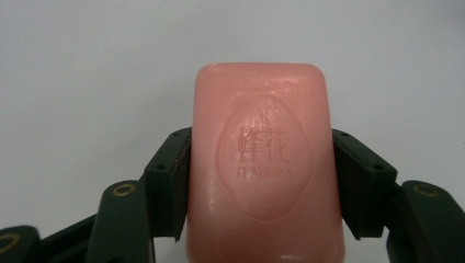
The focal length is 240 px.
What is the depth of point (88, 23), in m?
0.17
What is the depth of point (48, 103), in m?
0.15
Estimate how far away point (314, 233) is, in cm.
7.4
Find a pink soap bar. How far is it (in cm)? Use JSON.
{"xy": [263, 210], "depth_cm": 7.5}
